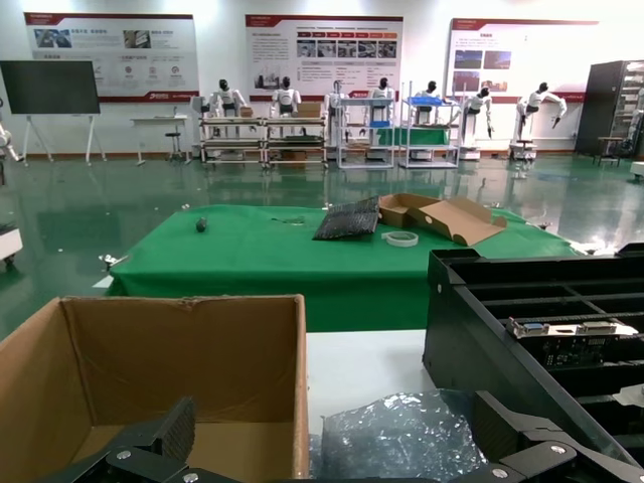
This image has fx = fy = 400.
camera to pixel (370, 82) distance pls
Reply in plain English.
Its depth is about 7.34 meters.

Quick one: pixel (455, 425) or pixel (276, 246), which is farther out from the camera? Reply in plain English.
Pixel (276, 246) is deeper.

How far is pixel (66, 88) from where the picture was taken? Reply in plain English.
Roughly 6.57 meters from the viewpoint.

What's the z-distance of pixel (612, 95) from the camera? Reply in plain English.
Roughly 6.95 meters from the viewpoint.

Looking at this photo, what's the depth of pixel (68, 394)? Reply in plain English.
Close to 0.39 meters.

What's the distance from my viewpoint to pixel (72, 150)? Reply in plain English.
7.30 meters or so.

